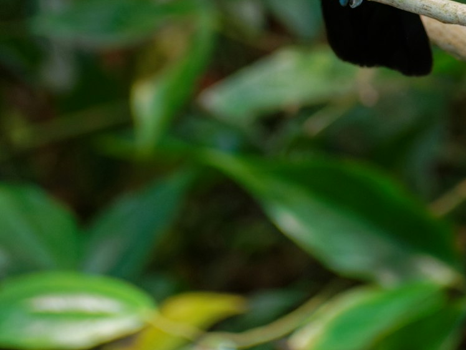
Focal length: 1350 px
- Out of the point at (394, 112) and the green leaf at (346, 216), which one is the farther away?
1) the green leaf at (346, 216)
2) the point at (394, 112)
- 2
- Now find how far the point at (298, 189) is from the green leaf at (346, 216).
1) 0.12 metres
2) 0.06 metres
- 2
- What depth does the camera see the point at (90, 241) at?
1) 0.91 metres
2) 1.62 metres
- 2
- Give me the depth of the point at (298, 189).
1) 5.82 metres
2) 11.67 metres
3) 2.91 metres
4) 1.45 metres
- 4
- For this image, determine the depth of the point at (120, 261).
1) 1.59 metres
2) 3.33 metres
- 1
